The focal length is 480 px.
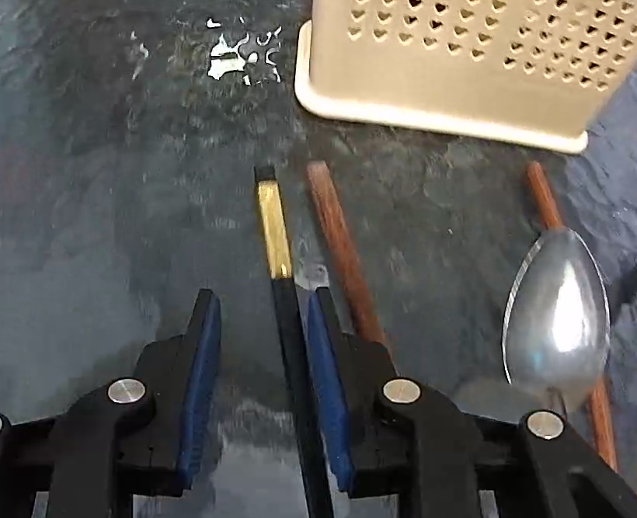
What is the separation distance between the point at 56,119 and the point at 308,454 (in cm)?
15.0

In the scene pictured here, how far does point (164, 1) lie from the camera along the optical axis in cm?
20.3

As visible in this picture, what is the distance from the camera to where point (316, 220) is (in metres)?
0.15

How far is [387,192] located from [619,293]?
0.332ft

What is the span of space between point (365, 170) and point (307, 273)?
1.85 inches

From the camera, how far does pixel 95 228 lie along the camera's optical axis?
0.461 ft

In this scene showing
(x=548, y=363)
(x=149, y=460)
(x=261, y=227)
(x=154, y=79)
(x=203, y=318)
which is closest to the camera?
(x=149, y=460)

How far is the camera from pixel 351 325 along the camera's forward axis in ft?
0.45

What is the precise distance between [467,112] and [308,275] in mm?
91

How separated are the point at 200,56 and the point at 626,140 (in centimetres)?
21.5

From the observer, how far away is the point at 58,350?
0.396 feet

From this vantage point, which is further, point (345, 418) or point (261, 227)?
point (261, 227)

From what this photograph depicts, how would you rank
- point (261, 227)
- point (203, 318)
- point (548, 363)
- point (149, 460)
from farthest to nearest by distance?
point (261, 227)
point (548, 363)
point (203, 318)
point (149, 460)

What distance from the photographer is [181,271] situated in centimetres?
13.9

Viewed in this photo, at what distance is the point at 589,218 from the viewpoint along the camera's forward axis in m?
0.17

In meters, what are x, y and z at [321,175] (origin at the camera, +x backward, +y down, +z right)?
(-0.154, -0.027, 0.001)

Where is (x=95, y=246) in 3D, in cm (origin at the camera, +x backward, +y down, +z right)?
(-13.8, -0.2, -6.9)

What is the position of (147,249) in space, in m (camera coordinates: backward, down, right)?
(-0.140, -0.002, -0.052)

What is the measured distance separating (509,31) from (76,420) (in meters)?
0.16

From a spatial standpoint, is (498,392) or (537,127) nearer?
(498,392)

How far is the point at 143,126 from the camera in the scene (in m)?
0.16

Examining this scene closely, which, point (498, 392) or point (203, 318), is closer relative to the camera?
point (203, 318)

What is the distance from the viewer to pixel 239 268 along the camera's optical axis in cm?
14.2
